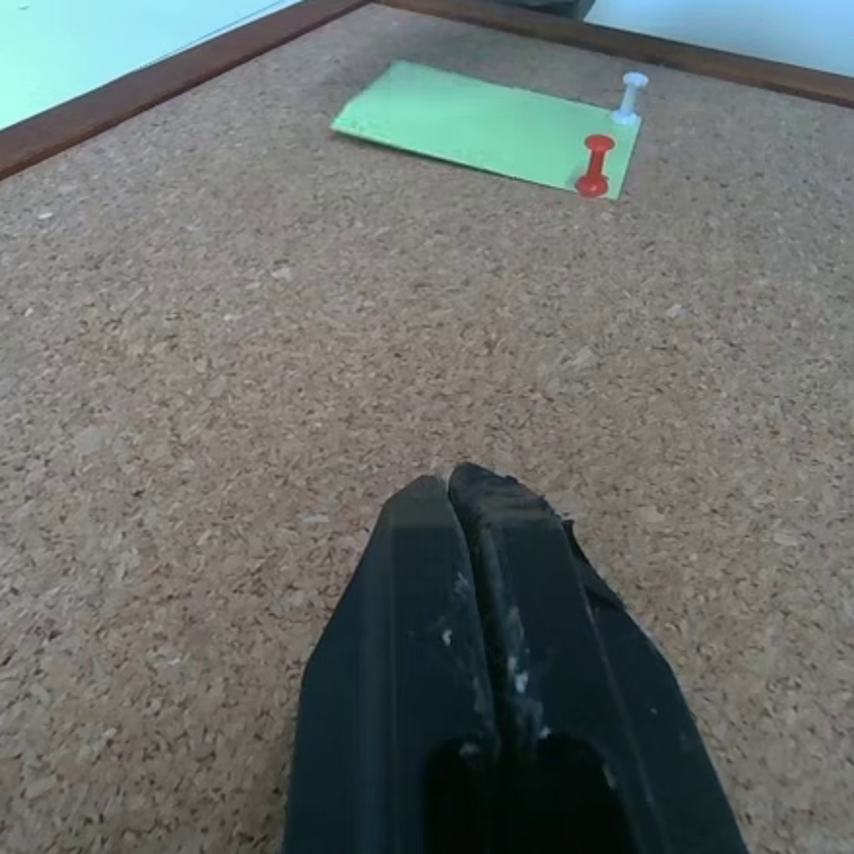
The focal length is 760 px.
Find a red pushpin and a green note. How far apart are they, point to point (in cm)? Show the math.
Red pushpin: at (591, 185), depth ≈ 17.7 cm
Green note: at (488, 127), depth ≈ 20.0 cm
Gap across the image ≈ 3.1 cm
Depth gap = 20.0 − 17.7 = 2.3 cm
Distance = √(gap across the image² + depth gap²) = √(3.1² + 2.3²) = 3.9 cm
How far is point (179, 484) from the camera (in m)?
0.11
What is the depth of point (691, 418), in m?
0.13
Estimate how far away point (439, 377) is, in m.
0.13
